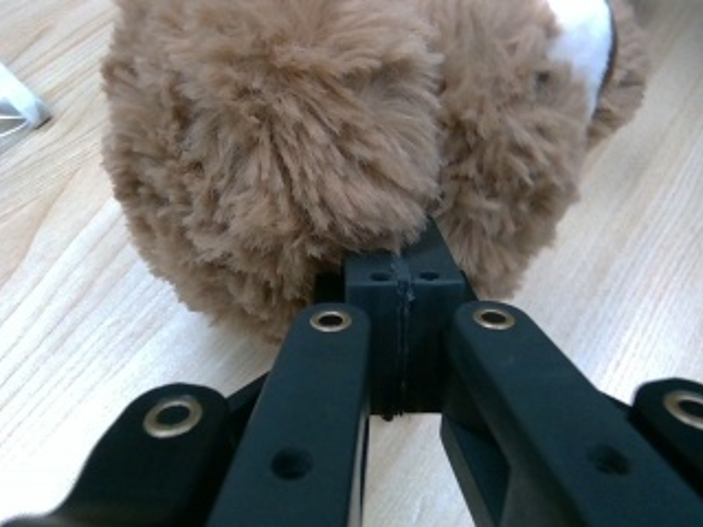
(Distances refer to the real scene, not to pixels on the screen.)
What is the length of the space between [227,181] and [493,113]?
0.06m

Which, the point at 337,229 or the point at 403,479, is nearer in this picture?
the point at 337,229

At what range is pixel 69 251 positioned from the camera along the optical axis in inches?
7.38

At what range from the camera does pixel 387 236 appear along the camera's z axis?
9.7 centimetres

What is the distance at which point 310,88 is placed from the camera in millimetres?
90

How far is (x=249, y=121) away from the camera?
9.1 centimetres

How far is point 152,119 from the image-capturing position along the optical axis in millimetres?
100

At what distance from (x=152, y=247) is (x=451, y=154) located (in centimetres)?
7.6

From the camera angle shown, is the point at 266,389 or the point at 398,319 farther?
the point at 398,319

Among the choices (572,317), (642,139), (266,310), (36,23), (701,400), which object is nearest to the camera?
(701,400)

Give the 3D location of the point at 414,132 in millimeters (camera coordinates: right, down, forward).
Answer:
(12, -26, 95)

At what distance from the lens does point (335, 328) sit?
77 mm

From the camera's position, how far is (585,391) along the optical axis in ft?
0.20

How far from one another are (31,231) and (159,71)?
134mm

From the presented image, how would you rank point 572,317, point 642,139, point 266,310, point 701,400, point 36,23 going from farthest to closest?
point 36,23
point 642,139
point 572,317
point 266,310
point 701,400

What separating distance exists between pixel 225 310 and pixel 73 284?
0.305ft

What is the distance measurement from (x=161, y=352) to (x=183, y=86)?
0.10 metres

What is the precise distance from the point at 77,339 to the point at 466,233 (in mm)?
140

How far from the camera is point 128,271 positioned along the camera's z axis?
183 millimetres

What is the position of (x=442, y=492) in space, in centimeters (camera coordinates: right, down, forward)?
(2.8, 7.1, 14.6)

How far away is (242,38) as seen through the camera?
90mm

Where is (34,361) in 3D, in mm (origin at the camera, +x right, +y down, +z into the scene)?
(-110, 34, 166)

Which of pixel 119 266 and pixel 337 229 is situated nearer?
pixel 337 229
